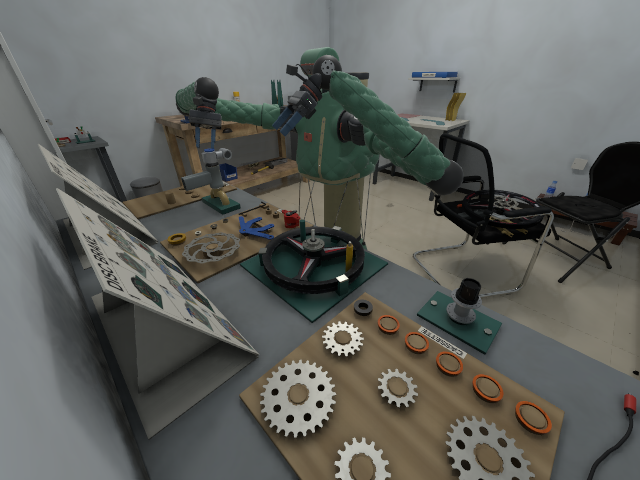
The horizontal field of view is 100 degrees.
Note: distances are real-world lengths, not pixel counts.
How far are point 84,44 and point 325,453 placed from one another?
3.108 meters

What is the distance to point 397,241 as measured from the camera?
2306 millimetres

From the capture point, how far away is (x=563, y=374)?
0.475 m

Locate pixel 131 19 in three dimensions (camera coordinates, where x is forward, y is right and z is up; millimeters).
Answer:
(2241, -1557, 1821)

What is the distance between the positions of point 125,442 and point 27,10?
115.69 inches

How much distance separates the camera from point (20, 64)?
6.317 ft

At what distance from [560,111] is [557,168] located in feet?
1.618

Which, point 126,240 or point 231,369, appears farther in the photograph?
point 126,240

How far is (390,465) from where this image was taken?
1.184 ft

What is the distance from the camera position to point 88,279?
2.324 ft

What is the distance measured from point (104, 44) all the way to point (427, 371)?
10.308 ft

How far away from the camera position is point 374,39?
324.5cm

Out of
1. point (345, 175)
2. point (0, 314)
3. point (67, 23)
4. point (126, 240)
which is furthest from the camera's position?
point (67, 23)

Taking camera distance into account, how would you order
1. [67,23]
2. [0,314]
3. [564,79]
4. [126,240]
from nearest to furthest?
[0,314], [126,240], [67,23], [564,79]

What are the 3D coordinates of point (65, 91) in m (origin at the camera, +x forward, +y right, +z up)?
(2.127, -1.995, 1.164)

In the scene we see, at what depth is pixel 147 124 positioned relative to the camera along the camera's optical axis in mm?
2581

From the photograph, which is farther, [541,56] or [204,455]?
[541,56]

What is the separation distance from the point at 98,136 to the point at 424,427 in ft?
10.158

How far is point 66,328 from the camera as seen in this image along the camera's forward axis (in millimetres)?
404

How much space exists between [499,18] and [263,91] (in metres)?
2.443

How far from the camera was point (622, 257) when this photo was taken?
6.817 feet

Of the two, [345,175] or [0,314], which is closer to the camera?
[0,314]

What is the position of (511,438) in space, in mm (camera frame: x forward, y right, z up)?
(374, 264, -273)
